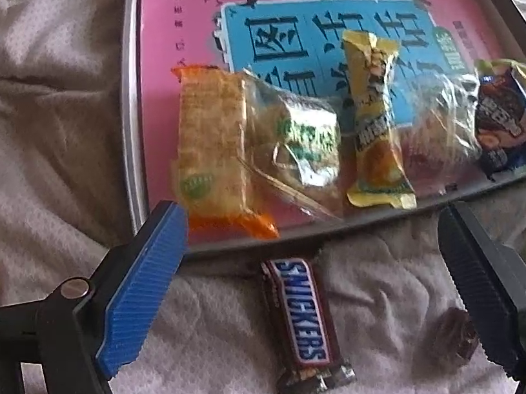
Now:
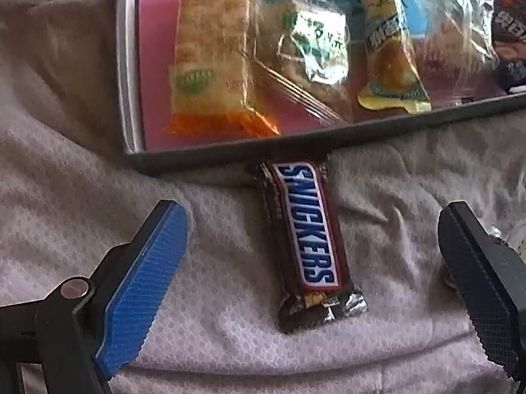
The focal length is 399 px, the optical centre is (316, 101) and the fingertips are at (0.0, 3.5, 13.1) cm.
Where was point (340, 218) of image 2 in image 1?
[330, 302]
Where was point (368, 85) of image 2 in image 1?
[357, 183]
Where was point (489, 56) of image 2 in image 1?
[472, 148]
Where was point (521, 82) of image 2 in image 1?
[503, 168]
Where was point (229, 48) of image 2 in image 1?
[228, 153]
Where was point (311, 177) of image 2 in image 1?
[305, 271]
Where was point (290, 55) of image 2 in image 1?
[284, 164]
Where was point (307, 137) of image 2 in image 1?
[301, 237]
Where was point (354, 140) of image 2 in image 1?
[343, 234]
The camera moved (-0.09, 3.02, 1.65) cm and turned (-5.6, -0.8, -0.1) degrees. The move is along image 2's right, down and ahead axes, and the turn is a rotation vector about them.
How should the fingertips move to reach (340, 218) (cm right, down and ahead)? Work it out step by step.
Same point in image 1: (330, 302)
Lens distortion: too large to triangulate
Depth: about 17.9 cm
Right of the camera: about 1.1 cm
Down from the camera: about 5.4 cm
From the fingertips = (right, down, depth) - fingertips = (1.1, 5.4, 17.9) - (0.0, 3.5, 13.1) = (1.1, 1.9, 4.8) cm
Between the fingers? no
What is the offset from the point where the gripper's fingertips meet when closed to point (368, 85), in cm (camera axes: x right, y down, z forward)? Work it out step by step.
Same point in image 1: (357, 183)
Lens distortion: small
Without the rotation = (357, 183) rotated by (5.6, 0.8, 0.1) degrees = (362, 143)
Shift in y = 143 - 85 = 58 px
Pixels from centre = 143 - 101 = 42 px
Depth = (focal length * move down - pixels from centre * move ahead) / shift = (399 * 3.02 - 42 * 1.65) / 58 = (1204.98 - 69.3) / 58 = 1135.68 / 58 = 19.6 cm
Right of the camera = (x - centre x) * depth / focal length = (368 - 316) * 19.6 / 399 = 2.6 cm
Down from the camera = (y - centre y) * depth / focal length = (85 - 101) * 19.6 / 399 = -0.8 cm
From the fingertips = (right, down, depth) - fingertips = (2.6, -0.8, 19.6) - (0.0, 3.5, 13.1) = (2.6, -4.3, 6.5) cm
Between the fingers? no
